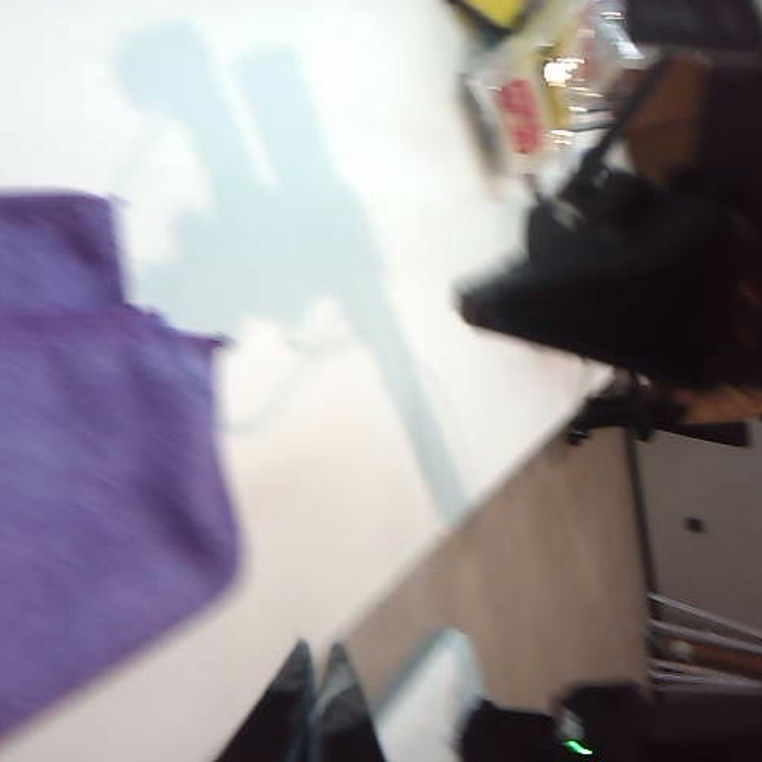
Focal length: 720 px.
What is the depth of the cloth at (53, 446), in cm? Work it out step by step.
Physical size: about 17.5 cm
Edge pixels: (53, 192), (53, 702)
Size in the image = 702 - 192 = 510 px
Distance from the camera = focal length * physical size / size in the image = 720 * 17.5 / 510 = 24.7 cm
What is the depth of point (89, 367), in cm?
26.4
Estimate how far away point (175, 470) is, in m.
0.29
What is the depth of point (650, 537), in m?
4.61
